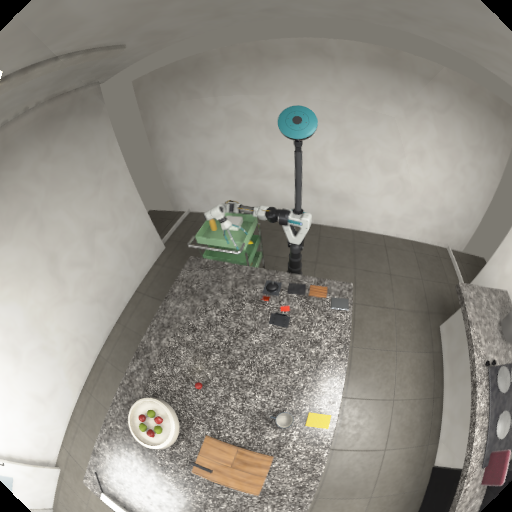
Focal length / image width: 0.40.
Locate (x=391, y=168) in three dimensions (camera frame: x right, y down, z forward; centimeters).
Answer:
(196.9, -127.2, 234.0)

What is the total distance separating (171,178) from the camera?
12.139 feet

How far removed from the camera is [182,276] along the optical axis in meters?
1.77

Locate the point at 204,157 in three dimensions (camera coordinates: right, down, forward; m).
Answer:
(-0.885, -1.693, 3.174)

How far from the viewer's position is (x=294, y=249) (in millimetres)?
1755

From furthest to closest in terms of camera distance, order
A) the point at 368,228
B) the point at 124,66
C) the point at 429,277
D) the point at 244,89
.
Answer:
the point at 368,228
the point at 429,277
the point at 244,89
the point at 124,66

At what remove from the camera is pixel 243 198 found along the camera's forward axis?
3616mm

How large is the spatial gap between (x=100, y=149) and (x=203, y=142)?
5.478 feet

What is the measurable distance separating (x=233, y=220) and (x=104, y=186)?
1818 mm

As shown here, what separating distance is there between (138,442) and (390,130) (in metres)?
4.07

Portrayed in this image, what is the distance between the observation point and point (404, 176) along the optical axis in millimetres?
2332

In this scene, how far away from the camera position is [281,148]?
2720 millimetres

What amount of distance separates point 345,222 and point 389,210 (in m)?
0.82

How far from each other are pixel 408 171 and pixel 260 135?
2272mm

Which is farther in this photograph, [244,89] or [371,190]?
[371,190]

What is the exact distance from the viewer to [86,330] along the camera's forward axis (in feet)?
6.45

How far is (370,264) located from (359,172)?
54.89 inches

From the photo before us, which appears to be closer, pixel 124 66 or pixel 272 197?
pixel 124 66

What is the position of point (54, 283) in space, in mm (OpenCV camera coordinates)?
(-2299, 314, 1518)

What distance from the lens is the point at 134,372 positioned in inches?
46.05

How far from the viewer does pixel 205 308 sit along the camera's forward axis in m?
1.53

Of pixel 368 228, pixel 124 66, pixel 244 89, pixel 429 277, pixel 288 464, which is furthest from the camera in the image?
pixel 368 228

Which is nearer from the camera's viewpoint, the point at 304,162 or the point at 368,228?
the point at 304,162
